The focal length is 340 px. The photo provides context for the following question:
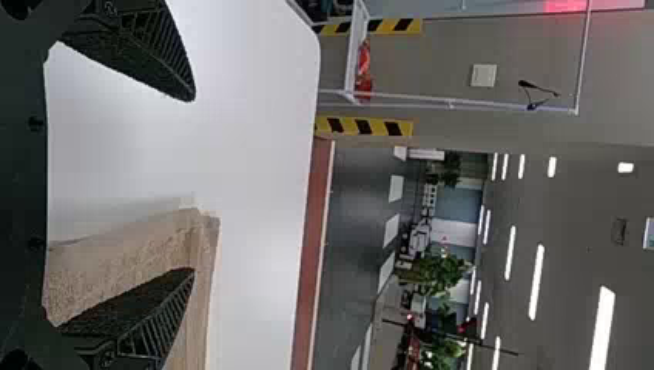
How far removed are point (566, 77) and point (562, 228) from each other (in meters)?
4.028

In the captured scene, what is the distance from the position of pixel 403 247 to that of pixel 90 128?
9.772 m

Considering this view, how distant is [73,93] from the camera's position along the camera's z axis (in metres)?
0.208

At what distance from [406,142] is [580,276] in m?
3.313

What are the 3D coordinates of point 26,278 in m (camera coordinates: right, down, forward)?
(-0.091, 0.029, 0.101)

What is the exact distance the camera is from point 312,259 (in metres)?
2.985

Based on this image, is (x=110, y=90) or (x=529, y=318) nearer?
(x=110, y=90)

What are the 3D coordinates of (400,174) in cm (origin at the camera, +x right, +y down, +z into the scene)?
(173.1, -20.5, 792.6)

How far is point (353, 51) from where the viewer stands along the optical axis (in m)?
1.815

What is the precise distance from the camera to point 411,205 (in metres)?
10.307

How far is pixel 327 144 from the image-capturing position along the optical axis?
303.8cm

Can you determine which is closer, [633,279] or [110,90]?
[110,90]

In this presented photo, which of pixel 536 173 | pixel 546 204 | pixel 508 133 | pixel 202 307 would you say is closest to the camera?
pixel 202 307

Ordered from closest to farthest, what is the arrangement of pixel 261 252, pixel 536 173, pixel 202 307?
1. pixel 202 307
2. pixel 261 252
3. pixel 536 173

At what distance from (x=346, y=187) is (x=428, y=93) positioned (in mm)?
1912

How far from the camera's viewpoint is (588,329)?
3669 mm

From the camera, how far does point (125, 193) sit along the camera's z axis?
0.251m

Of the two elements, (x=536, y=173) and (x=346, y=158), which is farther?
(x=536, y=173)

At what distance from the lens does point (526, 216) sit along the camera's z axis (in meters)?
7.033

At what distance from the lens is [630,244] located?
10.073ft

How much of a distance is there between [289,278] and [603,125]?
6.317 feet

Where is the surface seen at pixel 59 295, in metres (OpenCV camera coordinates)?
(-0.166, 0.069, 0.205)

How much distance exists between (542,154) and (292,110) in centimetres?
246.9
